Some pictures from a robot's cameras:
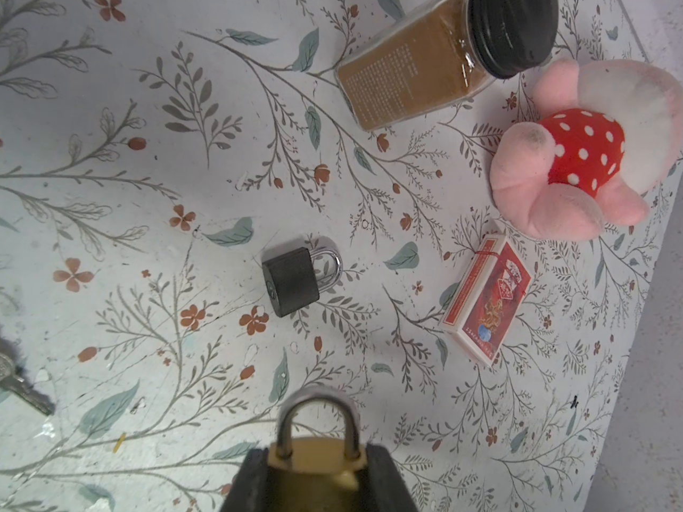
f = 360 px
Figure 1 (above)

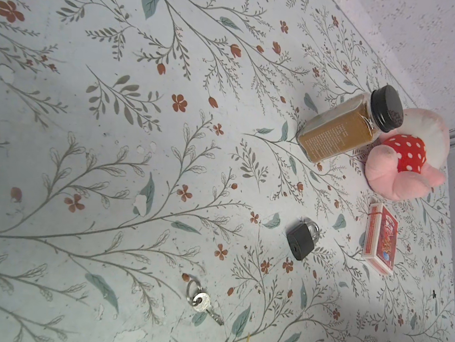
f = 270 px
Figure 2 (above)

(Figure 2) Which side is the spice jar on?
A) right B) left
A)
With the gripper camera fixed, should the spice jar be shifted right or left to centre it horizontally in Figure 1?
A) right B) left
B)
